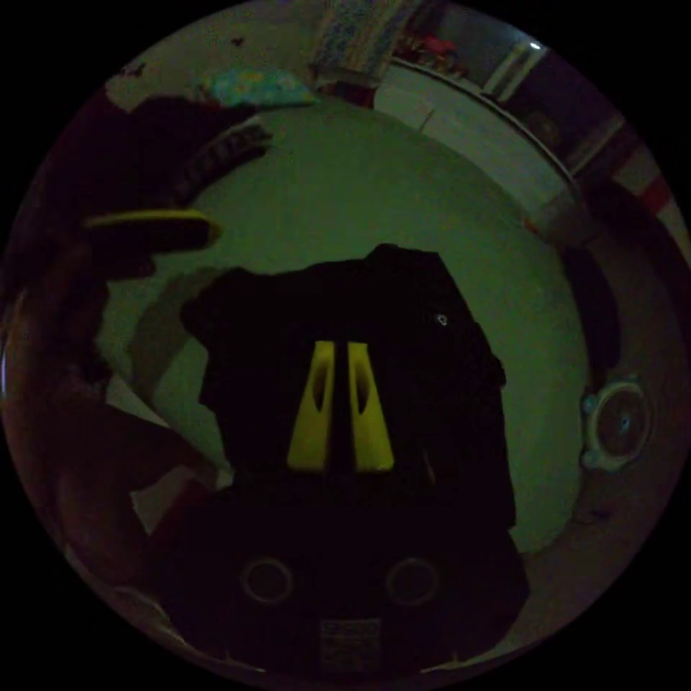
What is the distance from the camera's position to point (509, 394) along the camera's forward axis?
11.45 inches

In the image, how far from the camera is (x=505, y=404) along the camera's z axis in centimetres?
28.9

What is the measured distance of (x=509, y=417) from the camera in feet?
0.93
